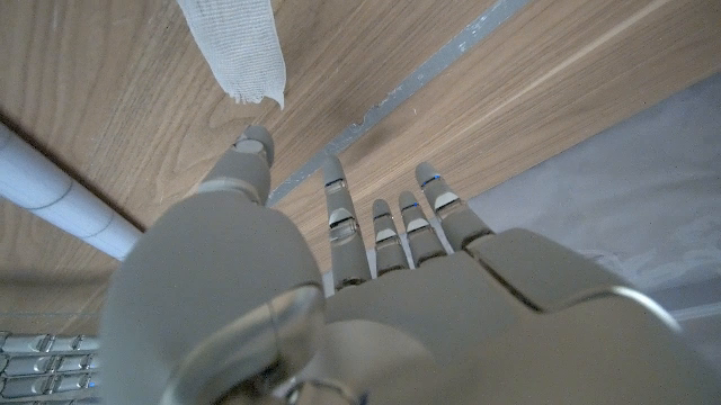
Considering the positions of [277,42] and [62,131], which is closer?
[277,42]

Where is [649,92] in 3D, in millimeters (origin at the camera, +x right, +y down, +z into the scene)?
(353, -128, 301)

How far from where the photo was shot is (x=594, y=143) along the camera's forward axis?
353 mm

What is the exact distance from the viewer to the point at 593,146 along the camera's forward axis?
352 millimetres

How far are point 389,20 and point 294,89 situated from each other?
0.281ft

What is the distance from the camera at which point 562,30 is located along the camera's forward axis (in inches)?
8.38

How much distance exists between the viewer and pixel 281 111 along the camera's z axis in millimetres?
221

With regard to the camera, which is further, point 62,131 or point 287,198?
point 287,198

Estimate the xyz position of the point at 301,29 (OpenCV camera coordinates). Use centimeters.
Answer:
(-3.7, -11.3, 17.2)

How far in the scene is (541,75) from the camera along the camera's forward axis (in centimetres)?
24.8

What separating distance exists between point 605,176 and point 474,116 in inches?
8.37

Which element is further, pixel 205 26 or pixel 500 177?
pixel 500 177

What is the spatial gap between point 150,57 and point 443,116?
0.819ft

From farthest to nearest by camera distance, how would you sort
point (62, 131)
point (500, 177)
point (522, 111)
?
1. point (500, 177)
2. point (522, 111)
3. point (62, 131)

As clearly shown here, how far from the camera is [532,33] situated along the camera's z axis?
8.23 inches

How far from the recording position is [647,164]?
0.310 meters

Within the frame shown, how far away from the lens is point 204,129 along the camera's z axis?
21.9 centimetres

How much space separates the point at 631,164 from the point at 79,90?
0.563m

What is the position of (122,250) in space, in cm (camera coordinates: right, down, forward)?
(-26.2, 4.3, 28.2)

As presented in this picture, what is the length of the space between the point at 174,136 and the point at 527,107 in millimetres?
358

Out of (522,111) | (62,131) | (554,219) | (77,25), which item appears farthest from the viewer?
(554,219)

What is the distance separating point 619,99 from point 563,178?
0.099m

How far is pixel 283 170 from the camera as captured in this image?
281 millimetres
